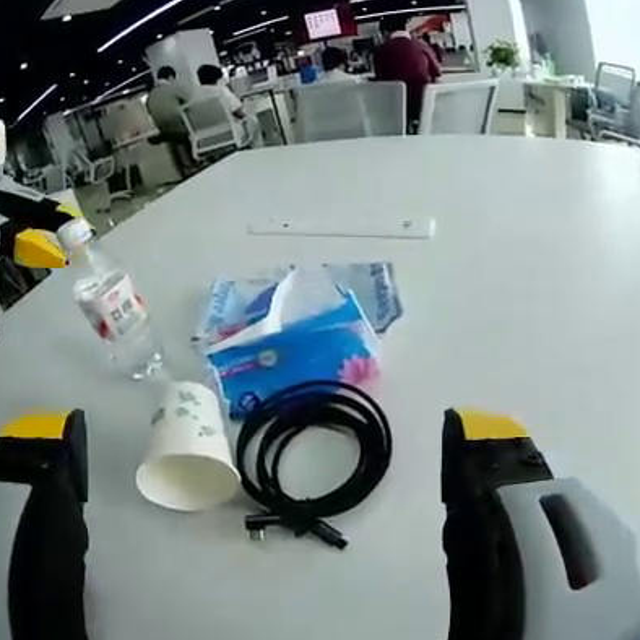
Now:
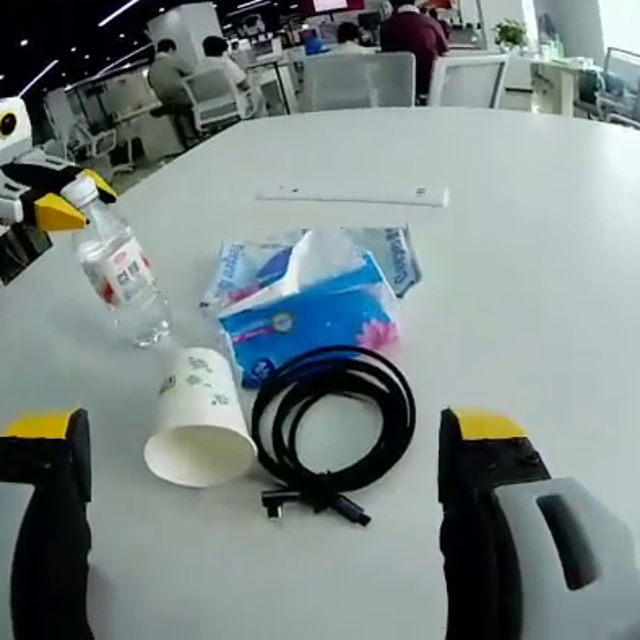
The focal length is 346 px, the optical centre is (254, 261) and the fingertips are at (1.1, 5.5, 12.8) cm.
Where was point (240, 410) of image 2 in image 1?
[226, 441]
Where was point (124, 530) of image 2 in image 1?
[117, 547]
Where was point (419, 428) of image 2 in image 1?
[395, 457]
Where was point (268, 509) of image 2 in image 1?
[251, 532]
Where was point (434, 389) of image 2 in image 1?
[415, 416]
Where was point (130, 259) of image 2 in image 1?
[123, 297]
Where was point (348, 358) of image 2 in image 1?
[329, 392]
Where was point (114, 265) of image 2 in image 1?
[108, 303]
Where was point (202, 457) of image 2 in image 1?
[190, 483]
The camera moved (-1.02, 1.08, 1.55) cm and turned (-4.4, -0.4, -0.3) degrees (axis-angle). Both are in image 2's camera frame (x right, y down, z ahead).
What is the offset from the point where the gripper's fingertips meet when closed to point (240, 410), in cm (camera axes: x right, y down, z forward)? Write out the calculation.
Same point in image 1: (226, 441)
Lens distortion: too large to triangulate
Depth: about 21.7 cm
Right of the camera: about -0.9 cm
Down from the camera: about 10.0 cm
From the fingertips = (right, down, depth) - fingertips = (-0.9, 10.0, 21.7) - (1.1, 5.5, 12.8) = (-2.0, 4.5, 8.9) cm
Between the fingers? no
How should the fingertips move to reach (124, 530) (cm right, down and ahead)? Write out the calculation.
Same point in image 1: (117, 547)
Lens distortion: too large to triangulate
Depth: about 18.1 cm
Right of the camera: about -9.5 cm
Down from the camera: about 19.6 cm
From the fingertips = (right, down, depth) - fingertips = (-9.5, 19.6, 18.1) - (1.1, 5.5, 12.8) = (-10.6, 14.1, 5.3) cm
Between the fingers? no
